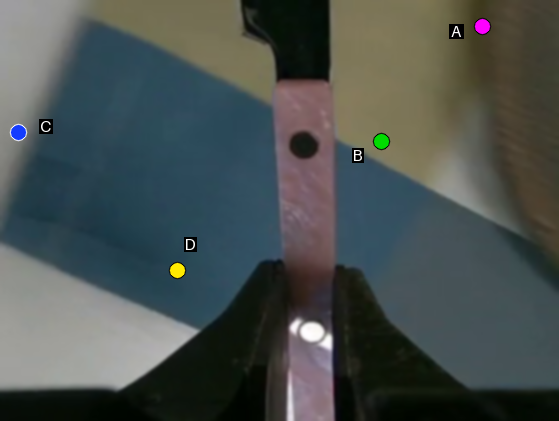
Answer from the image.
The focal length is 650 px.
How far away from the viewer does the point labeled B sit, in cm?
25.3 cm
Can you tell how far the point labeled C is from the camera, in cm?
25.1 cm
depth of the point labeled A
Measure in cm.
24.3 cm
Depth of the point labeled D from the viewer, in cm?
26.4 cm
